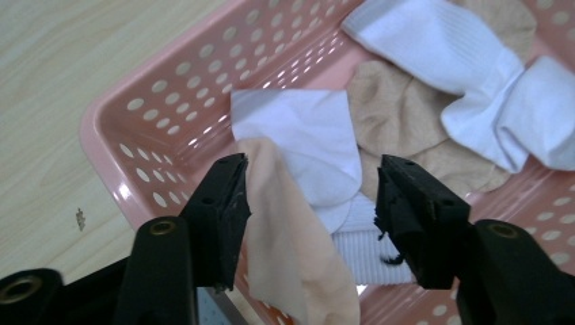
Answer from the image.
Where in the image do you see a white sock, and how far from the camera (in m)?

(305, 136), 0.199 meters

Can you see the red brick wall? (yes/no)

No.

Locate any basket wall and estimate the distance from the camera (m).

(168, 102), 0.166 meters

